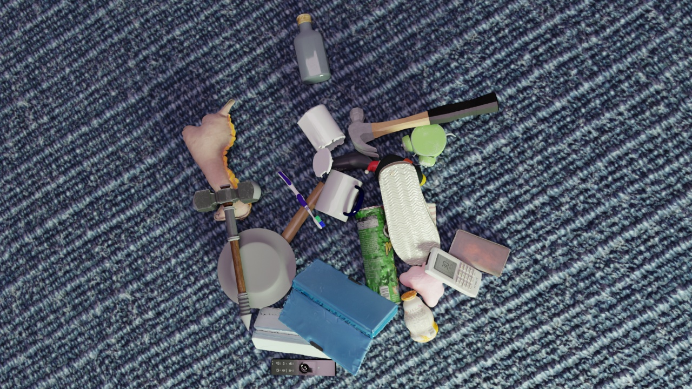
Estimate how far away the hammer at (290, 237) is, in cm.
114.7
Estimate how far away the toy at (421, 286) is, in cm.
109.6
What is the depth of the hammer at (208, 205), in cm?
109.4
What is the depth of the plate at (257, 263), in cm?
111.1
